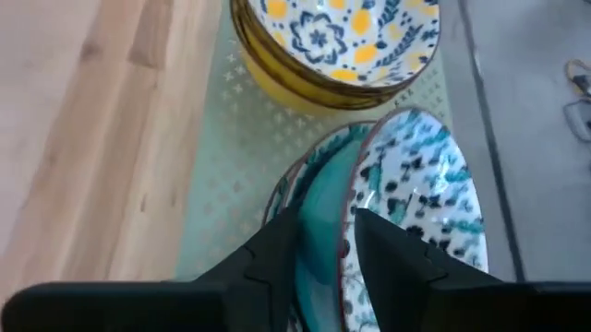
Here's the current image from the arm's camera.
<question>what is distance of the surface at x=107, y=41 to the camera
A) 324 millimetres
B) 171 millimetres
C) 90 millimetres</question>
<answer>A</answer>
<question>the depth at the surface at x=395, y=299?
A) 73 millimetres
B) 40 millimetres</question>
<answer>A</answer>
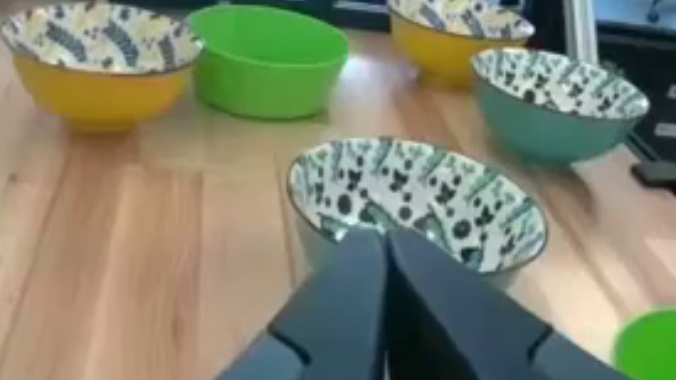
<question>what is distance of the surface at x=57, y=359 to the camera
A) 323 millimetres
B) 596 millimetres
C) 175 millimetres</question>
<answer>A</answer>
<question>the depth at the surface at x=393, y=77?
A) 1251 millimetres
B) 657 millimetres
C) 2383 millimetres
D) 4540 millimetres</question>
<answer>B</answer>
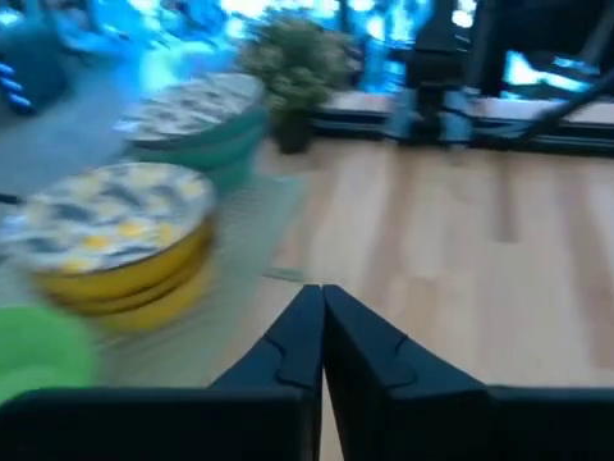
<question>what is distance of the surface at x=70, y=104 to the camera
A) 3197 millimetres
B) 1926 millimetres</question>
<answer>A</answer>
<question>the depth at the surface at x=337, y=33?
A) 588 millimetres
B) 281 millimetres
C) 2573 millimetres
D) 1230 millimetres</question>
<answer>A</answer>
